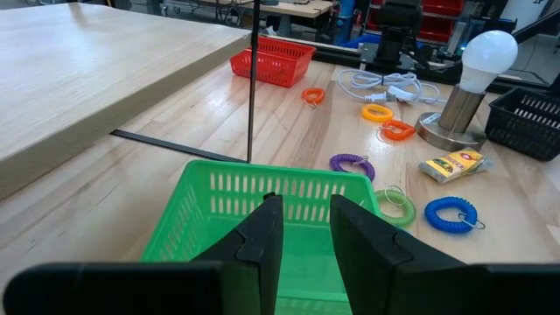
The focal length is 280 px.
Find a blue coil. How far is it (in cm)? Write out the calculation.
Pixel: (458, 227)
Edges: (425, 215), (477, 215)
Size in pixels = 477 − 425 = 52 px
Physical size ≈ 5.5 cm
Distance from the camera = focal length × physical size / size in pixels = 280 × 5.5 / 52 = 29.6 cm
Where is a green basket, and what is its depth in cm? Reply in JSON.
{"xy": [220, 189], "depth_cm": 25.0}
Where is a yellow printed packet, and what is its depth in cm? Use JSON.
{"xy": [464, 162], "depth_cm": 35.0}
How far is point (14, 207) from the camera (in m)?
0.260
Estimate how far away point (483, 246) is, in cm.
26.8
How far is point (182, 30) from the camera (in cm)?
23.9
